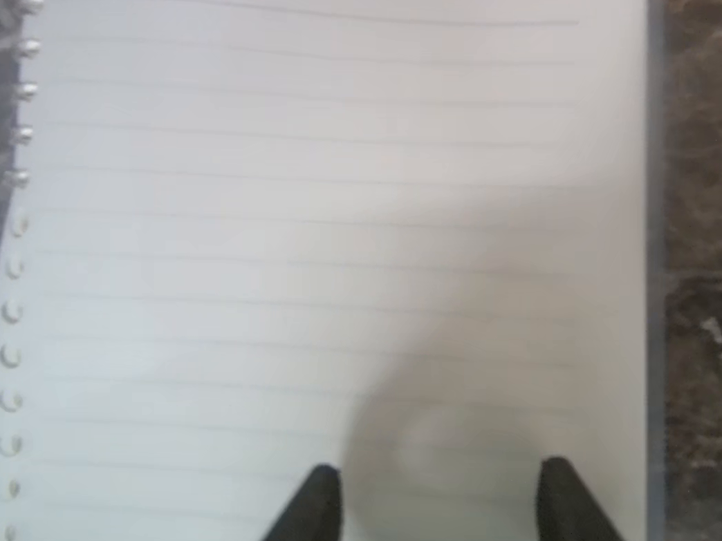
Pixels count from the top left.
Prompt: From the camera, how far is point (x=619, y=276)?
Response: 0.094 m.

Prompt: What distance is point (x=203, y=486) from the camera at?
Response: 0.116 m.

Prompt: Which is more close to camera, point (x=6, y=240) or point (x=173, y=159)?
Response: Point (x=173, y=159).

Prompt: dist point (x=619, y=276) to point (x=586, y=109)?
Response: 0.035 m.

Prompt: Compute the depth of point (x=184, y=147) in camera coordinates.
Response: 0.118 m.

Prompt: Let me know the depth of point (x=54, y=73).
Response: 0.137 m.

